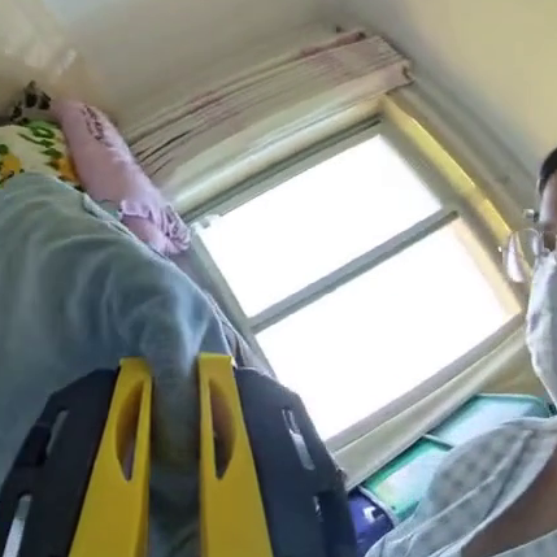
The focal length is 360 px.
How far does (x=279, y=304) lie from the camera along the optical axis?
194.9cm

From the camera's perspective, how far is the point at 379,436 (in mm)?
1371

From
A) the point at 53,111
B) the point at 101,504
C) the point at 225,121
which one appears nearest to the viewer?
the point at 101,504

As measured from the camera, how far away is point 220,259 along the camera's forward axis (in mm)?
2067

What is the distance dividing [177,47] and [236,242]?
4.368 feet

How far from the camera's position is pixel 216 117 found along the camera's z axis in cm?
204.0

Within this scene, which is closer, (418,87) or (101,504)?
(101,504)

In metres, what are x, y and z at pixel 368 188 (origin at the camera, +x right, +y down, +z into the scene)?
(0.564, -0.553, 2.264)

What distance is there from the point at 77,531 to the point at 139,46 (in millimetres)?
2492

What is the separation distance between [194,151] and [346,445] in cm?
167.5

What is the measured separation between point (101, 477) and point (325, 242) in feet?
6.866

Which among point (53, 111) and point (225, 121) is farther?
point (225, 121)

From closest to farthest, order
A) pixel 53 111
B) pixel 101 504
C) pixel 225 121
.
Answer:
pixel 101 504 → pixel 53 111 → pixel 225 121

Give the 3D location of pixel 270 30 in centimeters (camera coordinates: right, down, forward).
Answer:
(5.3, -173.6, 230.8)

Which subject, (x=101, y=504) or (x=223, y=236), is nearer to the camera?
(x=101, y=504)

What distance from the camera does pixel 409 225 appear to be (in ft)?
7.091

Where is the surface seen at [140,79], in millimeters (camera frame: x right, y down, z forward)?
(-785, -1307, 2071)

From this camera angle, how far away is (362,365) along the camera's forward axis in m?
1.827

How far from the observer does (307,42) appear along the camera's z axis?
2276mm

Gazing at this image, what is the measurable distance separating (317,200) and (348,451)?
1.436 meters

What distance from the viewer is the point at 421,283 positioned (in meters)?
2.014

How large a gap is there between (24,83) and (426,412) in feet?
8.099

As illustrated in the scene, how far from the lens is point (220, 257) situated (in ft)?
6.794
